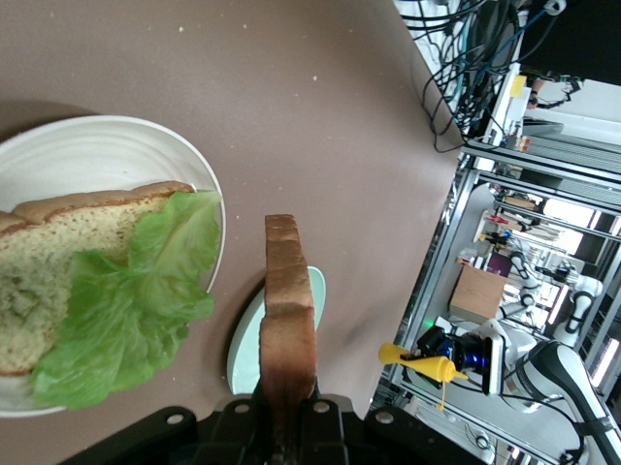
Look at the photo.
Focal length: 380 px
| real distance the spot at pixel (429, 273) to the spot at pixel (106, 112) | 78.5in |
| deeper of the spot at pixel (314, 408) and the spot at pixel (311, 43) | the spot at pixel (311, 43) |
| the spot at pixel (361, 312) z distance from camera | 36.1in |
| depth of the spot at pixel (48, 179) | 8.4in |
